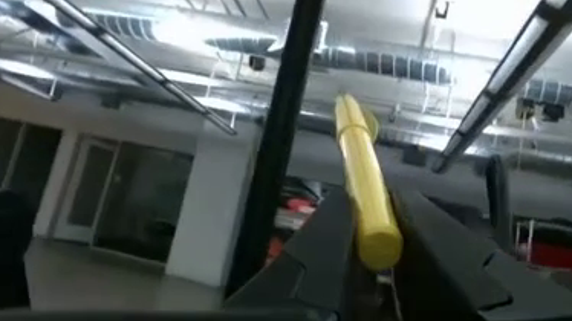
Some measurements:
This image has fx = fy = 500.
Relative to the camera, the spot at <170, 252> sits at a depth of 5.62 m.
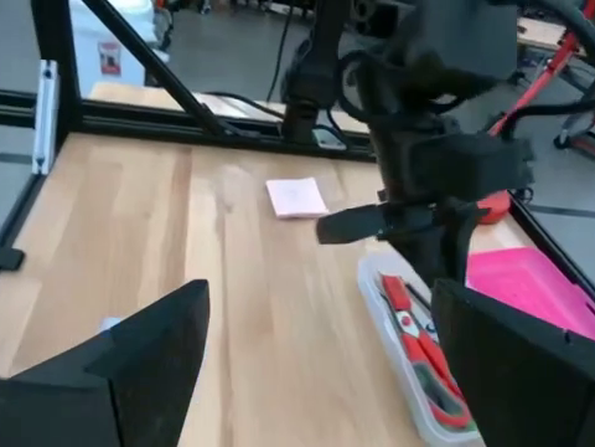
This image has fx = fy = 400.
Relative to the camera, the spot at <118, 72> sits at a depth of 1.92 m.
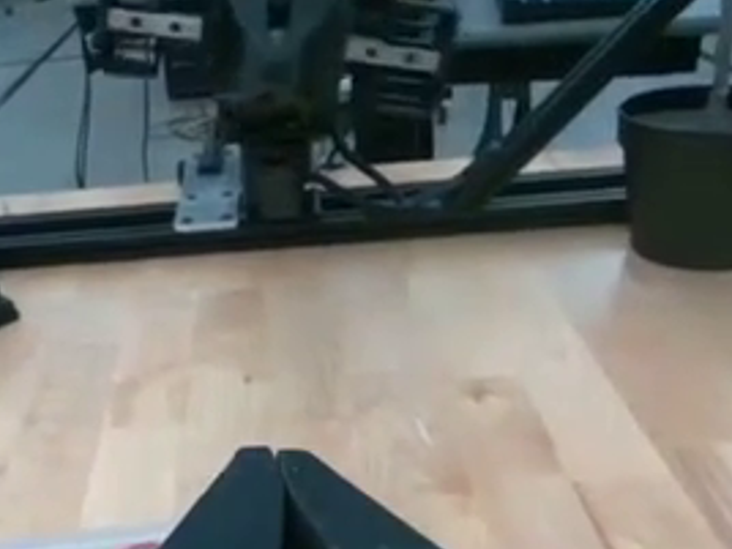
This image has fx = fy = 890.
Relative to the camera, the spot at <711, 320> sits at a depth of 0.57 m.
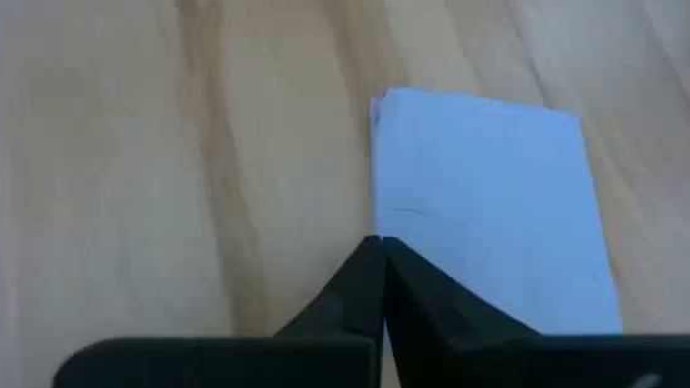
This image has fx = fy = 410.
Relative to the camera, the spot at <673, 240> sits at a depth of 0.14 m.
